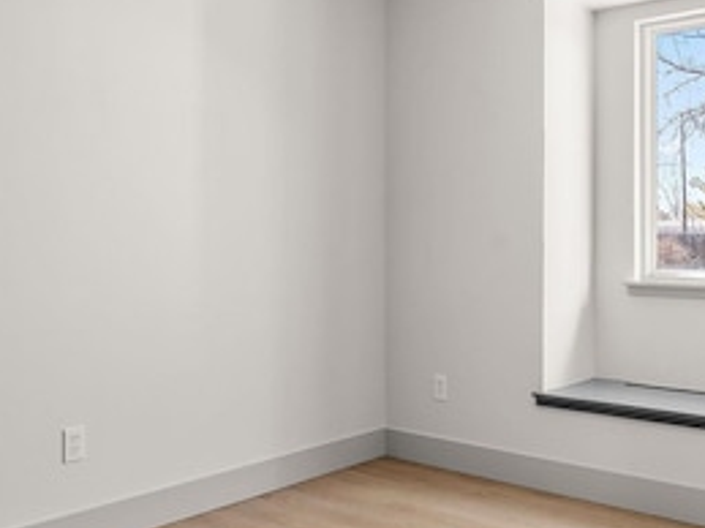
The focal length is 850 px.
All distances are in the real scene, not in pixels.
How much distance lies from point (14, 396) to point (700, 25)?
319 cm

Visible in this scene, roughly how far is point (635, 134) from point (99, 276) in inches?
96.1

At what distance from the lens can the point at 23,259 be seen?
120 inches

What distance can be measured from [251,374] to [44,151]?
4.18ft

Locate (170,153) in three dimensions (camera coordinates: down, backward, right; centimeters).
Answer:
(-44, -346, -70)

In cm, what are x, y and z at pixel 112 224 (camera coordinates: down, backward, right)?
(-15, -328, -87)

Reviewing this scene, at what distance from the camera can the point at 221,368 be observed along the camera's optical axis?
3656mm

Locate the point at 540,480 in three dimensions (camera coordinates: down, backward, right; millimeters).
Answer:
(955, -3701, 843)

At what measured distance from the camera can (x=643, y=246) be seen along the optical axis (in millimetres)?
3912

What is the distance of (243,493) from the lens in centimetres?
371

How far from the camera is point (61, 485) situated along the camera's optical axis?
316 cm

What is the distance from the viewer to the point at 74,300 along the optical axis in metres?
3.19

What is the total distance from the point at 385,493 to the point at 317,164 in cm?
153

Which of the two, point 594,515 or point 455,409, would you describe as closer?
point 594,515

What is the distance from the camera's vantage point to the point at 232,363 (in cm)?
370

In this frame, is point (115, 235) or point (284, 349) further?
point (284, 349)

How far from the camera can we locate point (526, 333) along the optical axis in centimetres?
379

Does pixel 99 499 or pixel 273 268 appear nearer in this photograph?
pixel 99 499

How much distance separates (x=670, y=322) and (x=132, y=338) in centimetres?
232

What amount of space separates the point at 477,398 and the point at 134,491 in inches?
61.0

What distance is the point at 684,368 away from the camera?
3.71 metres
